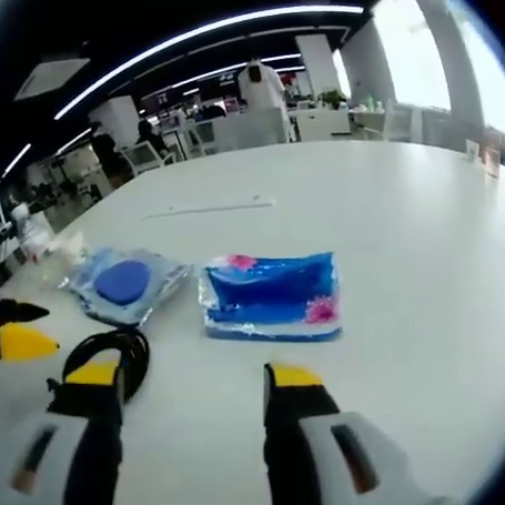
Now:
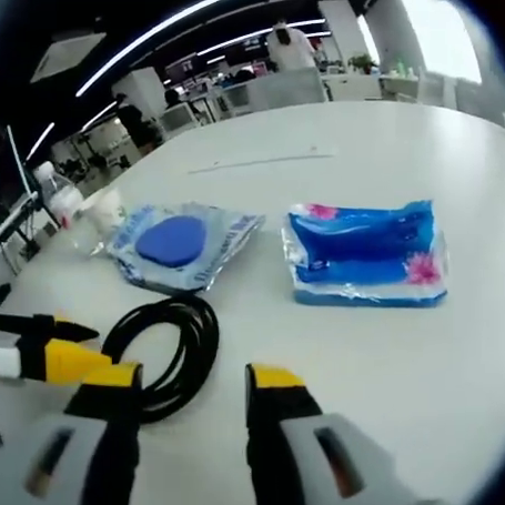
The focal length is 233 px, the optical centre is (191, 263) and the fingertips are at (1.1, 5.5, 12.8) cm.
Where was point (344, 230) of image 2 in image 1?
[251, 280]
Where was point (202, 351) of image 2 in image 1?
[134, 373]
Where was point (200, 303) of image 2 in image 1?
[138, 334]
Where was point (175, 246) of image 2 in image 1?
[124, 287]
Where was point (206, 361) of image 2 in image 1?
[136, 382]
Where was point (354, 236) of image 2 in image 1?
[260, 285]
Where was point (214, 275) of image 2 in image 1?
[147, 314]
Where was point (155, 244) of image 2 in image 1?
[109, 284]
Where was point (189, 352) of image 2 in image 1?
[126, 371]
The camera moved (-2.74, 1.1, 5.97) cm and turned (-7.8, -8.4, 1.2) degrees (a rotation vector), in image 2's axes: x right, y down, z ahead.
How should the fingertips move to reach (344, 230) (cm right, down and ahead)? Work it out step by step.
Match in image 1: (251, 280)
Lens distortion: too large to triangulate
Depth ≈ 14.7 cm
Right of the camera ≈ 11.6 cm
Down from the camera ≈ -2.5 cm
Offset = (right, down, depth) − fingertips = (11.6, -2.5, 14.7) − (1.1, 5.5, 12.8) = (10.5, -8.0, 1.9) cm
Between the fingers? no
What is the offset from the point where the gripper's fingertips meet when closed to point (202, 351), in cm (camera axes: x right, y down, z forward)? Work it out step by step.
Match in image 1: (134, 373)
Lens distortion: too large to triangulate
Depth ≈ 15.2 cm
Right of the camera ≈ 0.8 cm
Down from the camera ≈ 6.0 cm
Offset = (right, down, depth) − fingertips = (0.8, 6.0, 15.2) − (1.1, 5.5, 12.8) = (-0.3, 0.5, 2.4) cm
Between the fingers? no
